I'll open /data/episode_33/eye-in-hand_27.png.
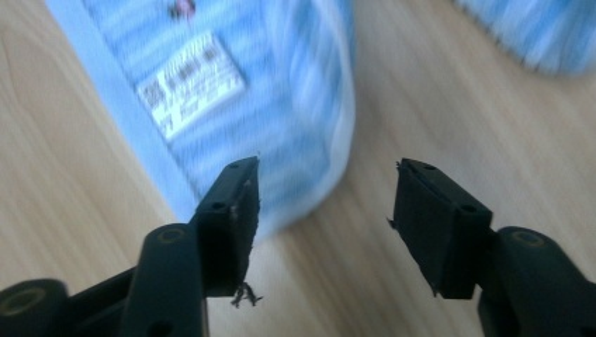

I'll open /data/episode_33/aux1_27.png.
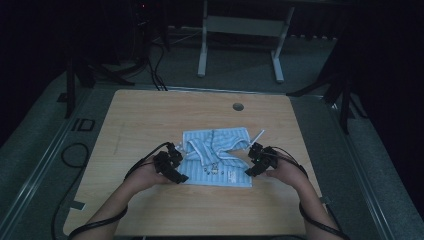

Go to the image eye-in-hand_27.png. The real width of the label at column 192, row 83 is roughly 3 cm.
